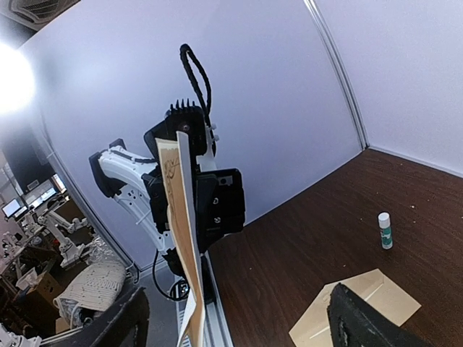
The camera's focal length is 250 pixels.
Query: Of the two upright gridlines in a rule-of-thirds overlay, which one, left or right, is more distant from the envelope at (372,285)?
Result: left
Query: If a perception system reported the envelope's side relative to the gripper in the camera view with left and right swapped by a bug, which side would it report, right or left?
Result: left
